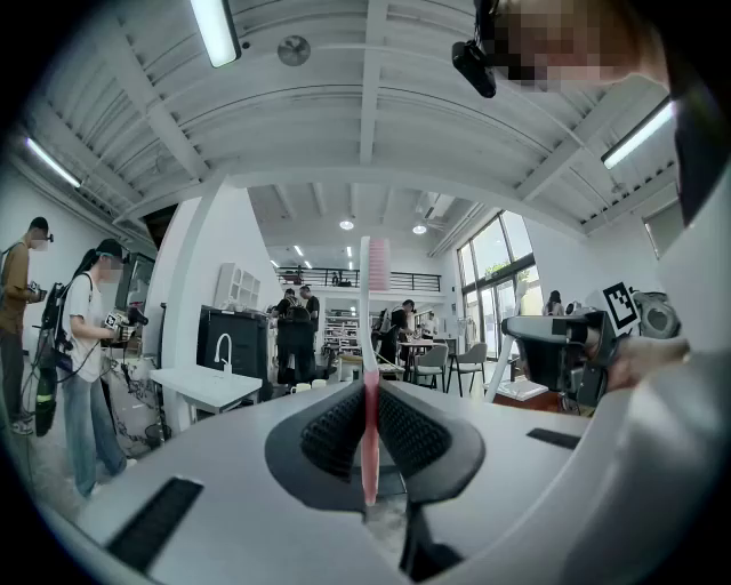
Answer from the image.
Operator: If you measured straight from point <428, 301> to point <252, 255> with a ruler, what would you get, in cm? Answer in JSON.
Robot: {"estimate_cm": 641}
Operator: Depth-wise, point <428, 301> or point <444, 359>: which comes first? Answer in JSON.
Robot: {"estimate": "point <444, 359>"}
Operator: Estimate depth: point <438, 232>. In cm, please. Answer in JSON.
Robot: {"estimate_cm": 721}
Operator: Could you estimate how far point <219, 241> is from the camera, in cm? Answer in JSON.
Robot: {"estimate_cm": 232}
Operator: Estimate how far from the lens point <252, 255> is. In cm, please. Answer in JSON.
Robot: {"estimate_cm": 340}
Operator: Point <439, 250> is less than 300 centimetres from camera, true? Answer in JSON.
Robot: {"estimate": false}
Operator: Quick one: depth of point <478, 362>, in cm? Answer in JSON.
Robot: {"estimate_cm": 202}
